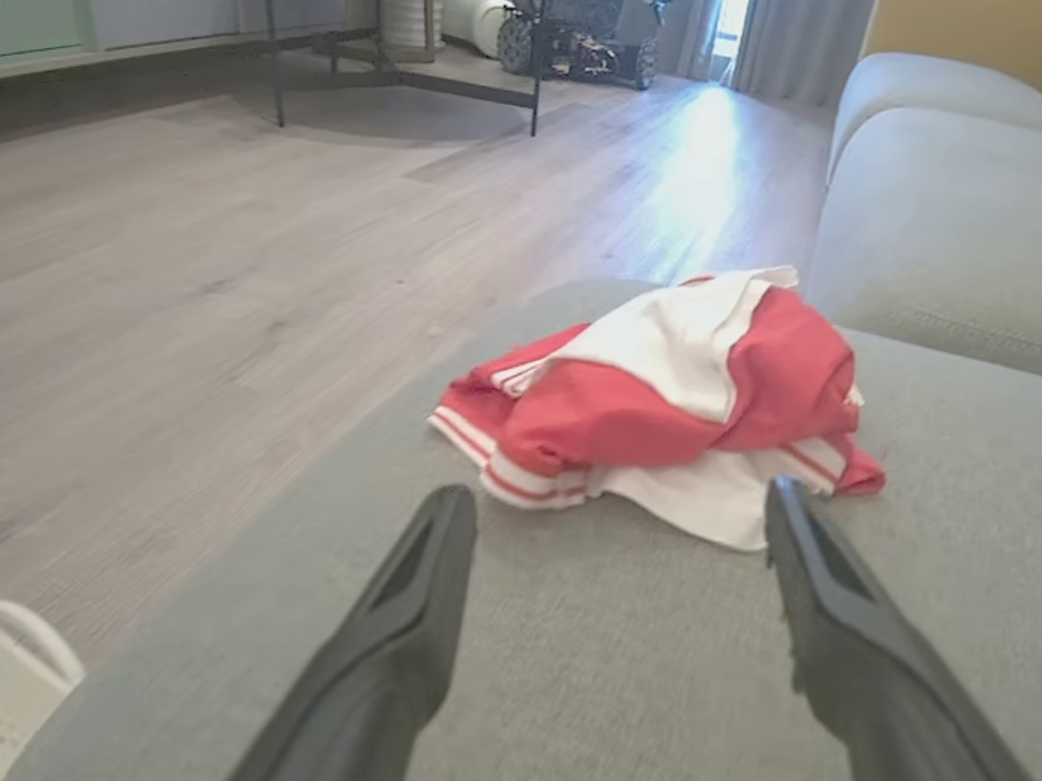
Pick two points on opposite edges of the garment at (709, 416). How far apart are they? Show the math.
Real span ≈ 15.1 cm
Edge pixels: (509, 505), (852, 354)
Span in pixels = √((852 - 509)² + (505 - 354)²) = 375 px
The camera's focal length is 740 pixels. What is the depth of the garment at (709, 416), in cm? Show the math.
Depth = focal length × real span / span in pixels = 740 × 15.1 / 375 = 29.8 cm
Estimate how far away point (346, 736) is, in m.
0.068
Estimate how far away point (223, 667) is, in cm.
24.0
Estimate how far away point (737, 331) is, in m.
0.310
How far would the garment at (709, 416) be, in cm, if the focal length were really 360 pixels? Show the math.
Depth = focal length × real span / span in pixels = 360 × 15.1 / 375 = 14.5 cm
